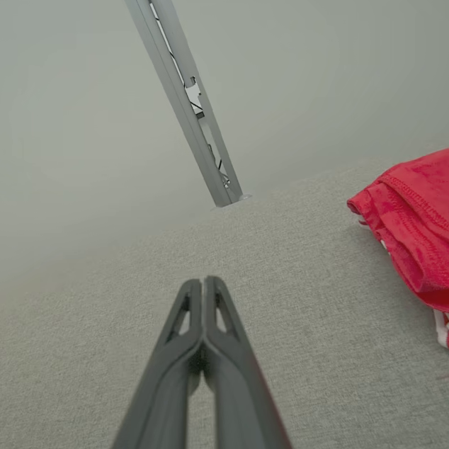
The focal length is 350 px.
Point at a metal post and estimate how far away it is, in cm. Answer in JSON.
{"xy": [162, 47], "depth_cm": 63.7}
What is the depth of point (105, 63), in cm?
65.2
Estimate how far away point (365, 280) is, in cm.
26.1
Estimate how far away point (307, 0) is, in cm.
58.1
